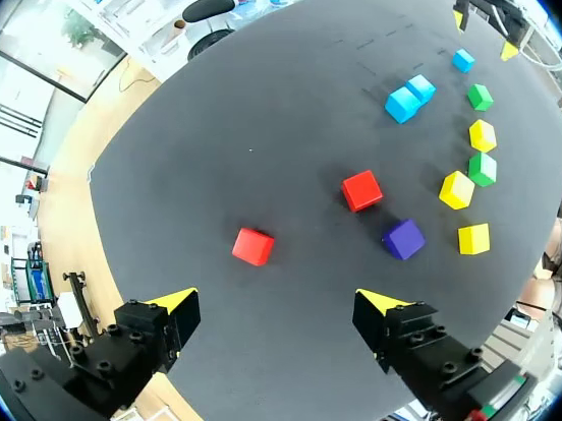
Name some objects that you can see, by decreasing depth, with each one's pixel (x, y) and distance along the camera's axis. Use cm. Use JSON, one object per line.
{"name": "red cube", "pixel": [254, 247], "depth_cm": 20.9}
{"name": "red cube", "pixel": [360, 191], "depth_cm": 19.2}
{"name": "blue cube", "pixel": [402, 105], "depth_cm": 19.0}
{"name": "blue cube", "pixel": [418, 84], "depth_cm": 18.8}
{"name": "purple cube", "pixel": [403, 240], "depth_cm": 17.5}

